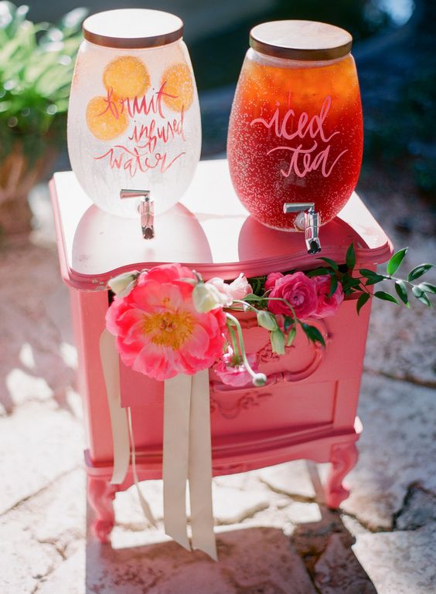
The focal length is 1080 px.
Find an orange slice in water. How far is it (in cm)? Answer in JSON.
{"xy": [178, 86], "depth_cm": 160.4}
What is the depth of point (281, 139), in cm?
159.1
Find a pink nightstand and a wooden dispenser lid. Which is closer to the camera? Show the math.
Pink nightstand: pixel (236, 413), depth ~ 181.3 cm
Wooden dispenser lid: pixel (301, 40), depth ~ 157.3 cm
Compare the depths: 157.3 < 181.3
Closer: wooden dispenser lid
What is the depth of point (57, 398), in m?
2.29
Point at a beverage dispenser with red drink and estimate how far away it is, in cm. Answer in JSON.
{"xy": [297, 127], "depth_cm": 157.8}
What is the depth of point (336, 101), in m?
1.57
